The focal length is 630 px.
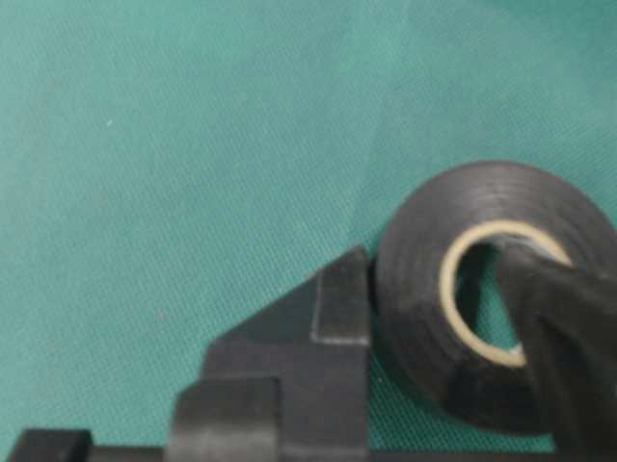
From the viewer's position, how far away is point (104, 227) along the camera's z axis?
0.167 m

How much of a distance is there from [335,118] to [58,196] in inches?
3.10

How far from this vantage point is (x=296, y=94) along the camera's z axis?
179 mm

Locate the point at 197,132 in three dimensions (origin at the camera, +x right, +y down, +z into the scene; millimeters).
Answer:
(-30, -30, 174)

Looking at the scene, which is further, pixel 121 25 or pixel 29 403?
pixel 121 25

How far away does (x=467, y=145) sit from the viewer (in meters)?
0.177

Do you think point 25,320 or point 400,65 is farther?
point 400,65

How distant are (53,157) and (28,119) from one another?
0.042 ft

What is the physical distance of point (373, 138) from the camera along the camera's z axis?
17.6 cm

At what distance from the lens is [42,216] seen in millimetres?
166

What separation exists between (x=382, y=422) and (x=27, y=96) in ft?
0.429

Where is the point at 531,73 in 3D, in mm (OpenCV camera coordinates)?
(67, -49, 184)

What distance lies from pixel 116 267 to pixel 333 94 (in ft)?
0.253

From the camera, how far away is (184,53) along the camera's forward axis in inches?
7.02

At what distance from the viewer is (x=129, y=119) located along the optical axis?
0.173 m

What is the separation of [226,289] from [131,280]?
2.5cm

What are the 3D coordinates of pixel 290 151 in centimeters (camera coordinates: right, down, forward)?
(-0.4, -2.5, 17.6)

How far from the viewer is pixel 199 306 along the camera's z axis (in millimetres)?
165

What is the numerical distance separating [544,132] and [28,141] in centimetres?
14.4

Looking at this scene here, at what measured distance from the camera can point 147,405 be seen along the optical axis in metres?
0.158
